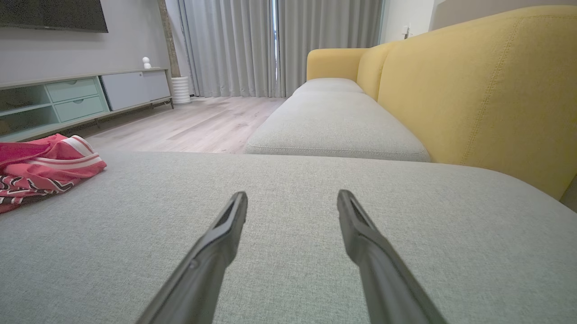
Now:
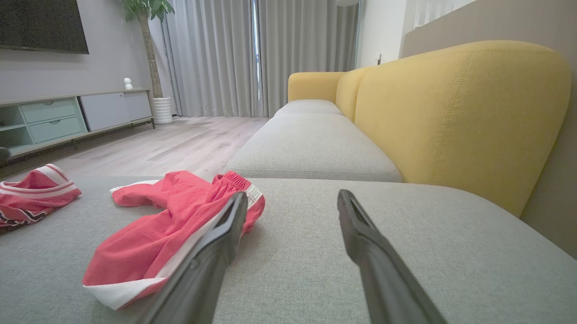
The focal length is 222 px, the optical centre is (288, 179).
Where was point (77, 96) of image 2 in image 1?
[99, 75]
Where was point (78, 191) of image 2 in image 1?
[103, 164]
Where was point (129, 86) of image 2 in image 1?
[147, 65]
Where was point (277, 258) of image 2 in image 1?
[305, 233]
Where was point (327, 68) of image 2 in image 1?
[349, 45]
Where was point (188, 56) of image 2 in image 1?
[204, 33]
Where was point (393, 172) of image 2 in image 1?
[421, 152]
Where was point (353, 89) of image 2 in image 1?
[377, 66]
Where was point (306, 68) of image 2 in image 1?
[326, 44]
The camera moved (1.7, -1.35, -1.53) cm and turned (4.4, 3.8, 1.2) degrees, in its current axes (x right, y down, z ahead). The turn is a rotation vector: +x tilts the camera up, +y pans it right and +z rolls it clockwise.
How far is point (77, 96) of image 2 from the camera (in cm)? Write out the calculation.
Same point in image 1: (99, 75)
Lens distortion: too large to triangulate
Estimated depth ≈ 186.1 cm
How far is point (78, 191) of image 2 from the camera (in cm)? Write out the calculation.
Same point in image 1: (103, 164)
Lens distortion: too large to triangulate
Estimated depth ≈ 40.2 cm
